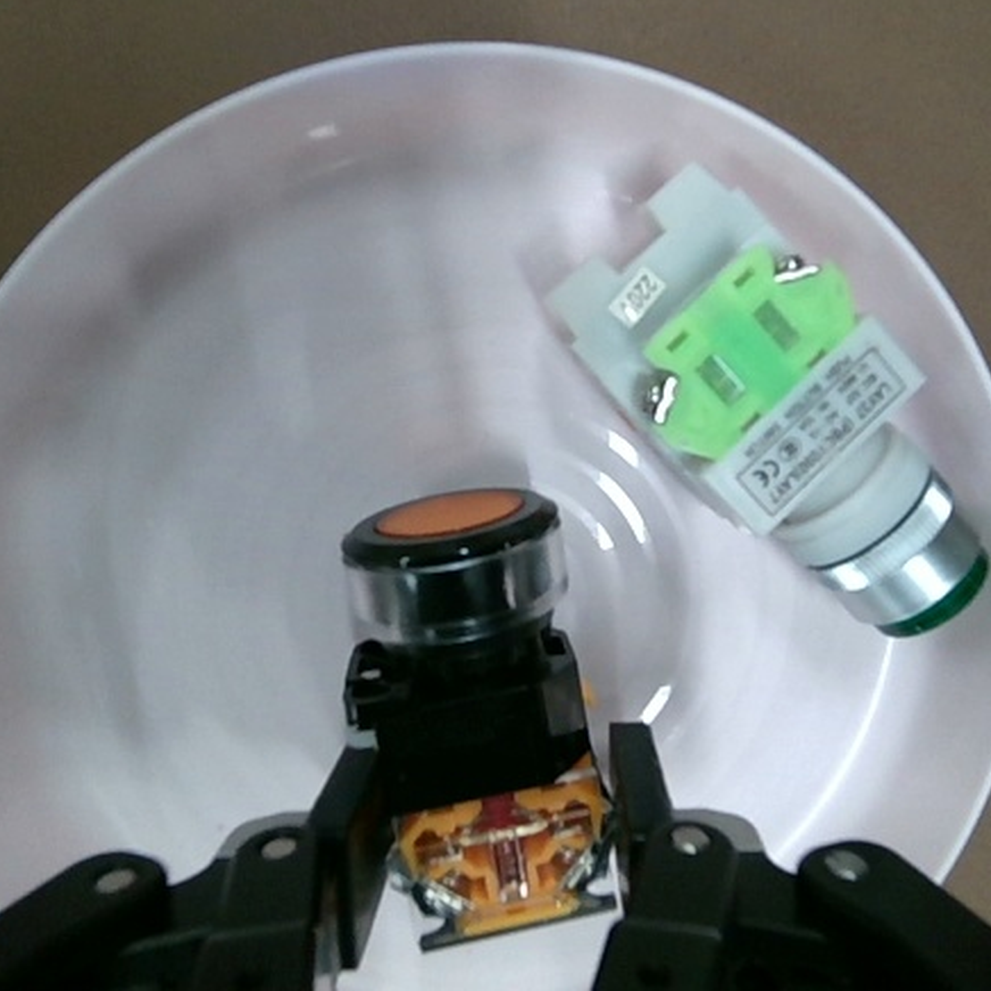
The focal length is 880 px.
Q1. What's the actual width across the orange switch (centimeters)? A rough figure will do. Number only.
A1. 4

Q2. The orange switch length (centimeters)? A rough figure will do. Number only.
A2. 7

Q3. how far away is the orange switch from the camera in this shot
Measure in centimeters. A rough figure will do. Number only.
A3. 12

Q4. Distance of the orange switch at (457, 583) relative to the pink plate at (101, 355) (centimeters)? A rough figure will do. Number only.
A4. 7

